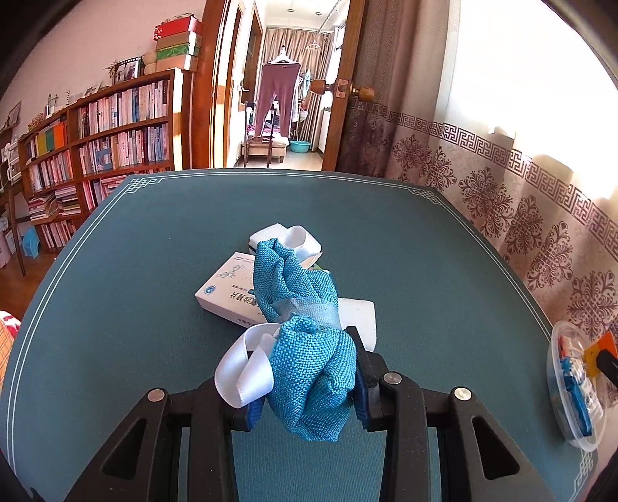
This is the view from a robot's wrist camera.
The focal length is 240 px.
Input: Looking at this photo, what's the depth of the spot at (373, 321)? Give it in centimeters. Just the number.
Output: 18.7
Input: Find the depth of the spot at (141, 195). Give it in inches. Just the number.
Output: 13.5
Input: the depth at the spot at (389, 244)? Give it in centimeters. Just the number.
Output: 32.5
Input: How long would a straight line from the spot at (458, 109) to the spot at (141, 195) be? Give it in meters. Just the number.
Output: 0.743
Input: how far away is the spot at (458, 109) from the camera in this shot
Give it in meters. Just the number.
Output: 0.410
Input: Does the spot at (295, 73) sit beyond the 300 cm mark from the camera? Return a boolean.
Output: False
